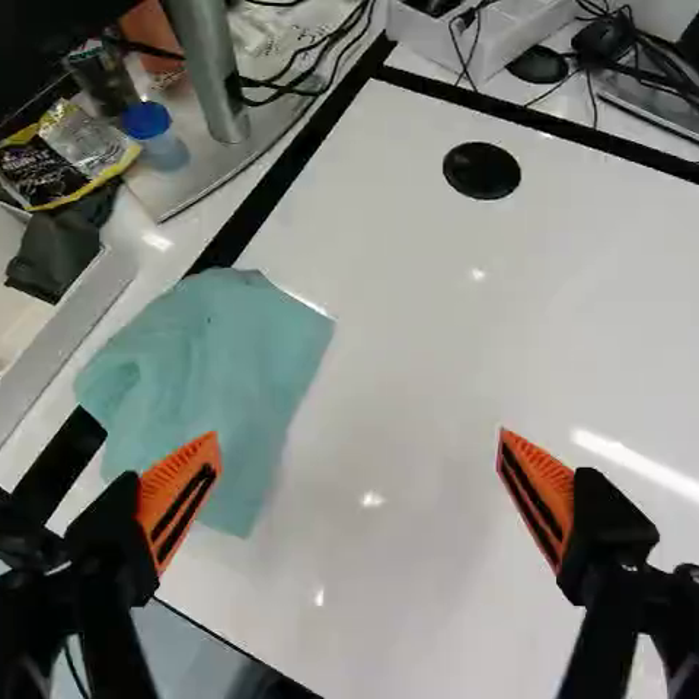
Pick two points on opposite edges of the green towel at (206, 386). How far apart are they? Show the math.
Actual size ≈ 14.4 cm
Edges: (108, 343), (289, 423)
Apparent size = √((289 - 108)² + (423 - 343)²) = 198 px
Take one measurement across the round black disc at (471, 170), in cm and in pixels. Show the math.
Actual size ≈ 8.5 cm
Edges: (443, 170), (519, 170)
Apparent size = 519 - 443 = 76 px
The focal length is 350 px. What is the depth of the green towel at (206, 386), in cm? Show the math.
Distance = focal length · actual size / apparent size = 350 · 14.4 / 198 = 25.5 cm
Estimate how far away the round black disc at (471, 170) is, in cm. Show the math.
Distance = focal length · actual size / apparent size = 350 · 8.5 / 76 = 39.1 cm
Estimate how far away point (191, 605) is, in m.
0.217
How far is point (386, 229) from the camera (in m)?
0.356
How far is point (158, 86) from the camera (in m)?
0.494
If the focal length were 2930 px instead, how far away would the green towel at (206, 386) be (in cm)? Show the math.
Distance = focal length · actual size / apparent size = 2930 · 14.4 / 198 = 213.1 cm
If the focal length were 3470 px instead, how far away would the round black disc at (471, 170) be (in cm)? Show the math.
Distance = focal length · actual size / apparent size = 3470 · 8.5 / 76 = 388.1 cm
